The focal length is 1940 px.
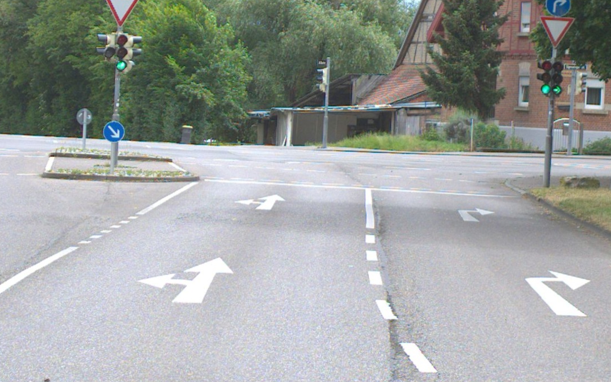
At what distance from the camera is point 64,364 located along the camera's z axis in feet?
39.3

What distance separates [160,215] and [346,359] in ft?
50.0

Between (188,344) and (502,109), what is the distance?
66.9 metres

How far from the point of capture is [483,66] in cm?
7719

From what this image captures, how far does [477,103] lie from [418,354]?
6578 cm

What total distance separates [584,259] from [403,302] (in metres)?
6.88

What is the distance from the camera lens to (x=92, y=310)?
15229mm

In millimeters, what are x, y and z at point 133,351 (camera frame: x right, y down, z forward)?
(-1134, 1046, 12789)

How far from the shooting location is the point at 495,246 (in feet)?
81.2

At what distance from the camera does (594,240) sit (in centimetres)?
2647

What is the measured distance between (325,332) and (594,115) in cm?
6465

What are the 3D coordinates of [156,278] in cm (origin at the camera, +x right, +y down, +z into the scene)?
(-138, 81, 1803)

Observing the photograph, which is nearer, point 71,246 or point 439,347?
point 439,347

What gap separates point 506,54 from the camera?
77.8 m

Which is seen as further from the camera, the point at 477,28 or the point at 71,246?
the point at 477,28

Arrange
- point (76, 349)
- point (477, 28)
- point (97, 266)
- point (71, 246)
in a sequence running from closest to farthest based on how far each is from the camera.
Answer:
point (76, 349), point (97, 266), point (71, 246), point (477, 28)

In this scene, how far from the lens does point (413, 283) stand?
60.6 ft

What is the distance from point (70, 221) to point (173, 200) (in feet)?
19.6

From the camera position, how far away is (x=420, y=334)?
14.2m

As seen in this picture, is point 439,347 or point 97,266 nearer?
point 439,347

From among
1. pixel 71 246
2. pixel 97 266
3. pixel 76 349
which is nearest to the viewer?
pixel 76 349

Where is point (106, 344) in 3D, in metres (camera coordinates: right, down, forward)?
(-1.34, 1.03, 13.10)

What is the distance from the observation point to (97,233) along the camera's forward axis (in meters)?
23.7
